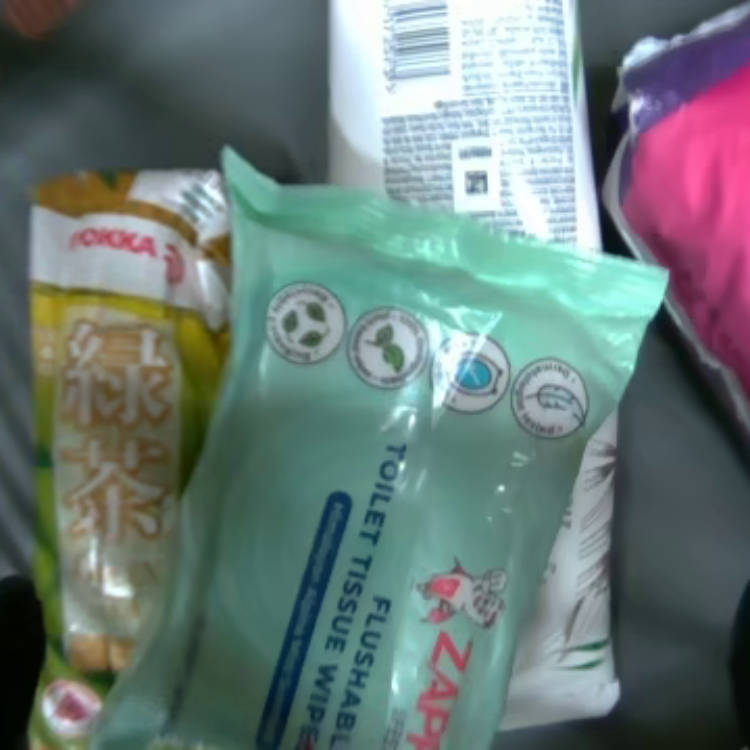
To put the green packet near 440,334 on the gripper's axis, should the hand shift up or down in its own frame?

up

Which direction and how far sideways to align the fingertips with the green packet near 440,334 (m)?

right: 0.012m

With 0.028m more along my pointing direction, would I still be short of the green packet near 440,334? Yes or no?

yes

